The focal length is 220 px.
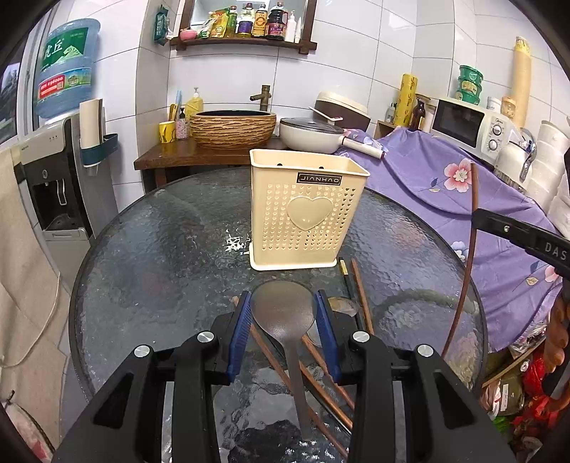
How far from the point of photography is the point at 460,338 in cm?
23.1

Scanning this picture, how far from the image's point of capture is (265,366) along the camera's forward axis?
0.657ft

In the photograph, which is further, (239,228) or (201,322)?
(239,228)

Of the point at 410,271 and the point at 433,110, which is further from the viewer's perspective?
the point at 433,110

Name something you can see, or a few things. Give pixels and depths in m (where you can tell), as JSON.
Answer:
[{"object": "grey plastic rice spoon", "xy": [283, 313]}, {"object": "cream perforated utensil caddy", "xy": [307, 210], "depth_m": 0.259}, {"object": "round glass table", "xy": [160, 250]}, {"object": "water dispenser", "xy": [53, 184]}]

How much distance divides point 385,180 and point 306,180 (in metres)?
0.707

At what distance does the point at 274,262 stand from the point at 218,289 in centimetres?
8.7

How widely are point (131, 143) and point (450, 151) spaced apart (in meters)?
1.369

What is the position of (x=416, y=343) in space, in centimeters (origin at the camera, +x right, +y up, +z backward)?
(17.8, -14.0, -23.0)

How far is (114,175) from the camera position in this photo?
721 mm

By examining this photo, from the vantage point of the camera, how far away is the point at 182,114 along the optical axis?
884 millimetres

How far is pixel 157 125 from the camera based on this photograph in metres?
0.834

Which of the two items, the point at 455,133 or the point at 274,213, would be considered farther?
the point at 455,133

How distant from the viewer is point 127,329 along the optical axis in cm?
19.7

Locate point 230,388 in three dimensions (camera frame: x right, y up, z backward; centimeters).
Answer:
(-5.3, -14.6, -17.4)

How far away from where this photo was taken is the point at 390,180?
79.3 cm

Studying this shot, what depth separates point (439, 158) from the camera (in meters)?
0.756

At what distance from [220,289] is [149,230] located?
199 millimetres
